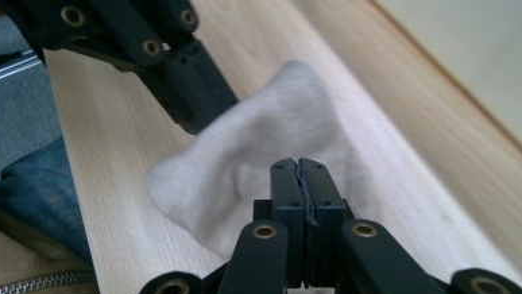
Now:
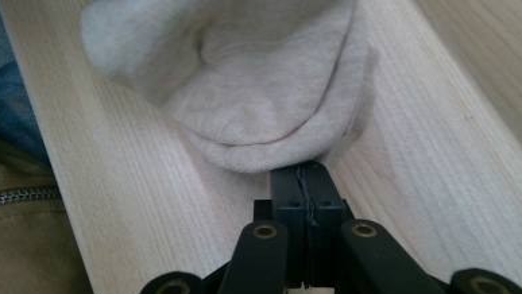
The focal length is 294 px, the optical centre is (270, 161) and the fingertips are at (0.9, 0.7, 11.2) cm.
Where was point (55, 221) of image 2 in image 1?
out of view
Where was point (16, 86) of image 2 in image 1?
[46, 173]
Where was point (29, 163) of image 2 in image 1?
[53, 248]
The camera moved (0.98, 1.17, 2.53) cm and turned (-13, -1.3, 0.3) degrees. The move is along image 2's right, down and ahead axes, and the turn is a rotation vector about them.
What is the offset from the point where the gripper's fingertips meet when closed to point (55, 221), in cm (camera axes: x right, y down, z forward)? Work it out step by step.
Match in image 1: out of view, so can't triangulate
Depth by eye: about 15.6 cm
Right of the camera = (x - centre x) * depth / focal length = (55 - 270) * 15.6 / 294 = -11.4 cm
Down from the camera = (y - centre y) * depth / focal length = (221 - 161) * 15.6 / 294 = 3.2 cm
From the fingertips = (right, down, depth) - fingertips = (-11.4, 3.2, 15.6) - (0.9, 0.7, 11.2) = (-12.3, 2.5, 4.4) cm
Between the fingers? no
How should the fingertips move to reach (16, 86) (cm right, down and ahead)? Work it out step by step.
Match in image 1: (46, 173)
Lens distortion: small
With the camera's turn undone = (46, 173) rotated by (13, 1.3, -0.3) degrees = (53, 107)
Shift in x = 53 - 16 = 37 px
Pixels from centre = 53 - 270 = -217 px
Depth = (focal length * move right - pixels from centre * move ahead) / shift = (294 * 0.98 - (-217) * 2.53) / 37 = (288.12 - (-549.01)) / 37 = 837.13 / 37 = 22.6 cm
Right of the camera: about -19.7 cm
Down from the camera: about -5.8 cm
From the fingertips = (right, down, depth) - fingertips = (-19.7, -5.8, 22.6) - (0.9, 0.7, 11.2) = (-20.6, -6.5, 11.4) cm
Between the fingers? no
